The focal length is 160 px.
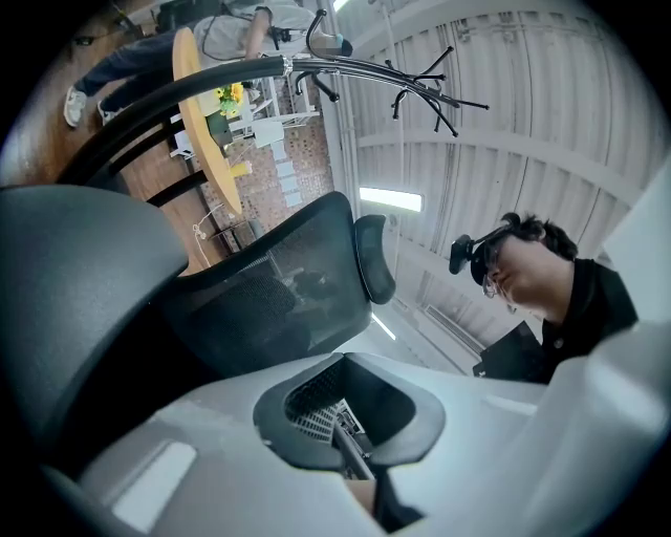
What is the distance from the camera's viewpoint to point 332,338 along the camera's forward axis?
20.07 inches

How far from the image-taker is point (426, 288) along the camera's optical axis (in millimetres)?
2419

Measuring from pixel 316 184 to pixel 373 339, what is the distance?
365.0 cm

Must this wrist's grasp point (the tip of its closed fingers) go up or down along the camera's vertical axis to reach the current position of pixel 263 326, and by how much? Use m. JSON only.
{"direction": "down", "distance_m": 0.084}

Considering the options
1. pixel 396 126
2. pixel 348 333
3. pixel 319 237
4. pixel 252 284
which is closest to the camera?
pixel 252 284

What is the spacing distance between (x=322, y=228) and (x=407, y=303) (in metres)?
2.762

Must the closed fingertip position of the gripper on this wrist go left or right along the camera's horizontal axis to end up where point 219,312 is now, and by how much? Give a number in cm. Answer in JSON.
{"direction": "left", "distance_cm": 25.2}

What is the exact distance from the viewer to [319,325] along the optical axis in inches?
18.23

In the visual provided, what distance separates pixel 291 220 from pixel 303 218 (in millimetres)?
29

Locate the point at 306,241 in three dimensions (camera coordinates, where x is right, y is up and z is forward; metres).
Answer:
(-0.075, 0.069, 0.381)

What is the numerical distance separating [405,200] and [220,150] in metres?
1.656

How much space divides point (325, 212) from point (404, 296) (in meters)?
2.923

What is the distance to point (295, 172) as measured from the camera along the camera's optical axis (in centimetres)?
211.6

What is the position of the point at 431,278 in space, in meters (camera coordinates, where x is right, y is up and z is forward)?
(1.458, -0.134, 2.244)

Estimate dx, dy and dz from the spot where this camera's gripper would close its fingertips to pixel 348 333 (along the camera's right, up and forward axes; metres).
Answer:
(0.033, -0.177, 0.442)

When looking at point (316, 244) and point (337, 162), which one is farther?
point (337, 162)

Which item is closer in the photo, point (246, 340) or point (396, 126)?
point (246, 340)

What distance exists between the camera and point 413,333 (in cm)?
269.5

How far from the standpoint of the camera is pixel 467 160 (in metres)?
1.153

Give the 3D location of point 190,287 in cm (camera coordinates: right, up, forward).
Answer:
(-27.7, -3.4, 23.5)

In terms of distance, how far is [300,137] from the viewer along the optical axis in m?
1.912

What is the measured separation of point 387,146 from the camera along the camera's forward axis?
5.764ft

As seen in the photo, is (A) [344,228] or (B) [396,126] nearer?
(A) [344,228]

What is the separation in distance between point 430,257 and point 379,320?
186.4 cm

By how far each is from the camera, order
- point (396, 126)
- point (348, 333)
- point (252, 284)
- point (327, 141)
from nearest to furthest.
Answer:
point (252, 284), point (348, 333), point (396, 126), point (327, 141)

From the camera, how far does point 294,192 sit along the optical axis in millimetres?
2242

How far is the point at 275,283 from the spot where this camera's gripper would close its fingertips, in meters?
0.286
